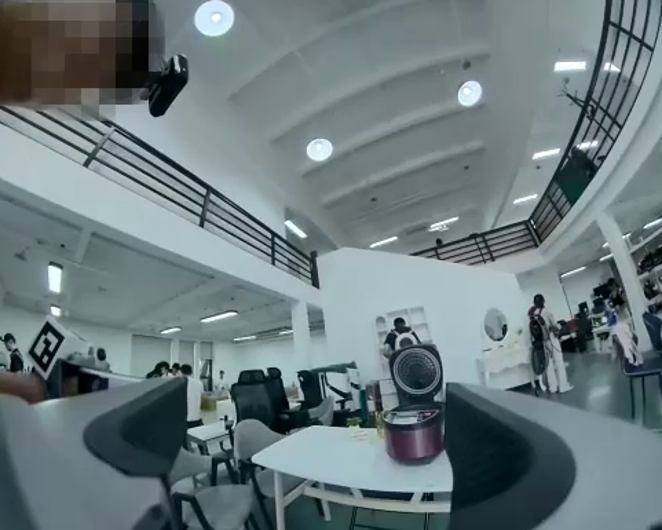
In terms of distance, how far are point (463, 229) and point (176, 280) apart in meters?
10.244

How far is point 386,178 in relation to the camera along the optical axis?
6.262 m

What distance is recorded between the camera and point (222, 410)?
4309 millimetres

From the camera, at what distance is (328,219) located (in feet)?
23.571

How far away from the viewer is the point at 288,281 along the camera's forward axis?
3.722m

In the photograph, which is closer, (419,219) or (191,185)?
(191,185)

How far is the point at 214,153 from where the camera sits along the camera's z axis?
3036 millimetres

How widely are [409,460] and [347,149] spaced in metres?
6.154

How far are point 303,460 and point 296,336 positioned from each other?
3.078 m

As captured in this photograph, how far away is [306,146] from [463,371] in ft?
20.378

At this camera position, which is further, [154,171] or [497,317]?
[497,317]

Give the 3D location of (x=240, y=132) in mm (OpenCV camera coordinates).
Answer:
(-1839, -2825, 3774)

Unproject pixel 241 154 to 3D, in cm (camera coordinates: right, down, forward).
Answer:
(-173.7, -223.9, 370.8)

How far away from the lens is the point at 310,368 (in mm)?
3496

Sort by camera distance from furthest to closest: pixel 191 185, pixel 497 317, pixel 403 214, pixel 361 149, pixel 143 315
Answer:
pixel 403 214, pixel 361 149, pixel 143 315, pixel 497 317, pixel 191 185

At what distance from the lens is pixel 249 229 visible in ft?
11.878

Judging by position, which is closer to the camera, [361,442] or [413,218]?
[361,442]

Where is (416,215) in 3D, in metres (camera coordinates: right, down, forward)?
(3.443, -2.023, 8.115)

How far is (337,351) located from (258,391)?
7.514 feet

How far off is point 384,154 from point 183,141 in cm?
518.1

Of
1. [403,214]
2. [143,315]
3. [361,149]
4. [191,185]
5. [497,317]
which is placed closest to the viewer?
[191,185]

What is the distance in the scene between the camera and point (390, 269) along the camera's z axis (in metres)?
4.310

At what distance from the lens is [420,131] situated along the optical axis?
16.888 feet
